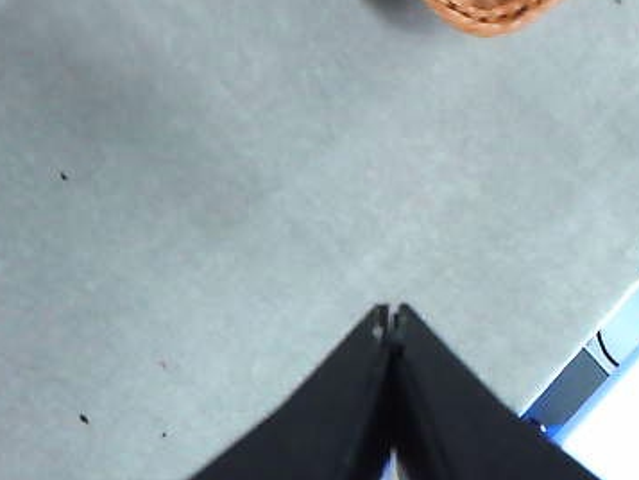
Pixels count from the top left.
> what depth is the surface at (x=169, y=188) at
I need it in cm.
about 44.0 cm
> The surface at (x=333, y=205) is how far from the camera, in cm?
about 44.8 cm
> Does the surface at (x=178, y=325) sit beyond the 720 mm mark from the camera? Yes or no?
no
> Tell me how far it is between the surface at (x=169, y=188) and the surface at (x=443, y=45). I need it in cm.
about 18.0 cm
